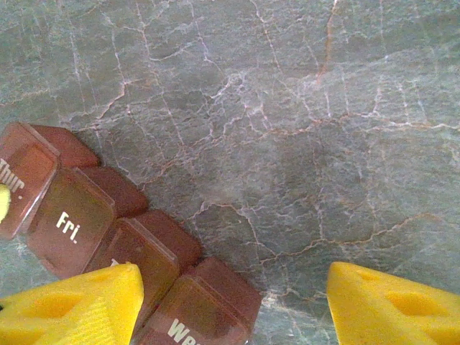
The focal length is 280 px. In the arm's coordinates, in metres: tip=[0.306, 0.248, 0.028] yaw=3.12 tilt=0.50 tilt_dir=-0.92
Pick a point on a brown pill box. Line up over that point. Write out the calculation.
Brown pill box: at (83, 200)
Going straight down, the gripper lands at: (234, 275)
Offset right in the picture ≈ -0.053 m
Offset up in the picture ≈ 0.024 m
Picture right, in the arm's axes = (cos(yaw), sin(yaw)) = (cos(3.12), sin(3.12)) = (-1.000, 0.022)
Picture up, in the arm's axes = (-sin(yaw), cos(yaw)) = (-0.022, -1.000)
Move = offset right · picture right + offset up · picture up = -0.053 · (-1.000, 0.022) + 0.024 · (-0.022, -1.000) = (0.052, -0.025) m
Goal = tip + move = (0.306, 0.248) + (0.052, -0.025) = (0.358, 0.223) m
Distance to move = √(0.052² + (-0.025)²) = 0.058 m
Already lined up (within 0.02 m)? 0.058 ≥ 0.02, so no
